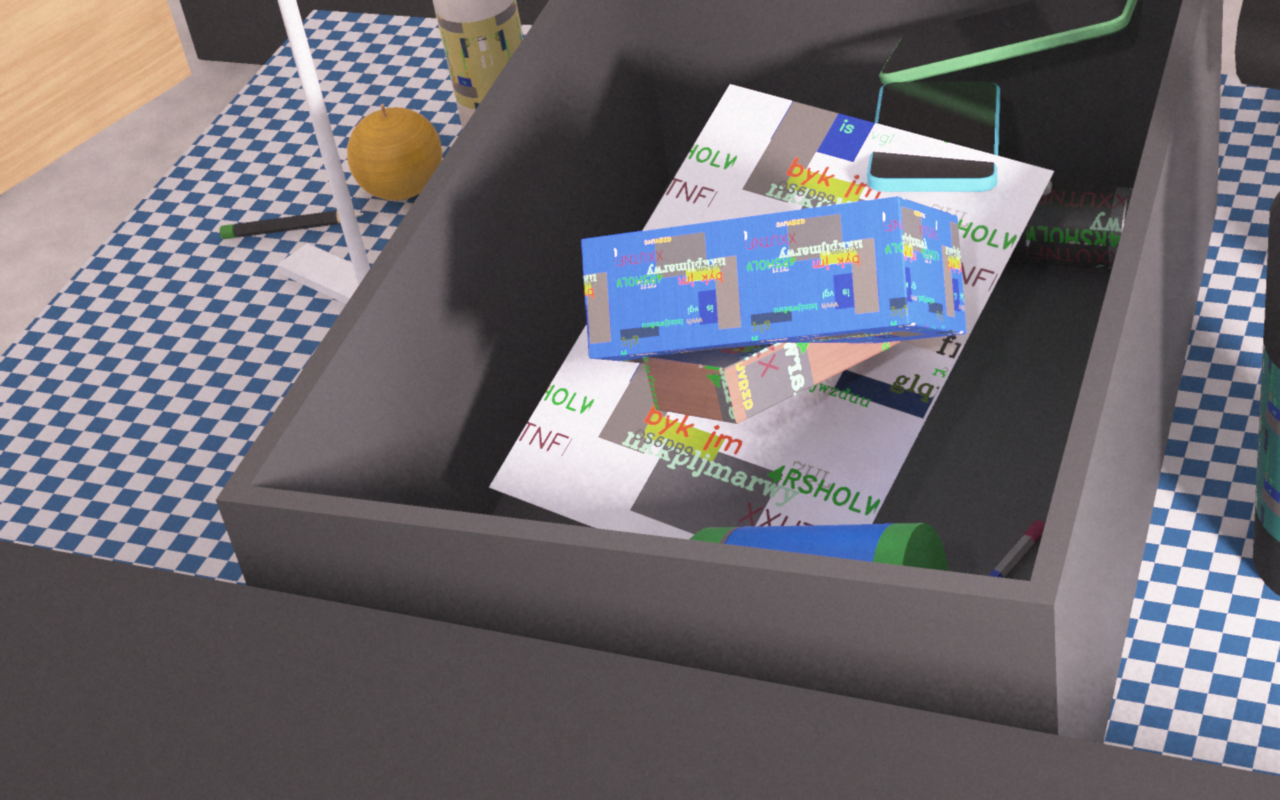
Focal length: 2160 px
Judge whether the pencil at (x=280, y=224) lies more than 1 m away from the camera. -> yes
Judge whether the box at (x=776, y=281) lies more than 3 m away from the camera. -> no
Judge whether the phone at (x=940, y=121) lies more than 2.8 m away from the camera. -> no
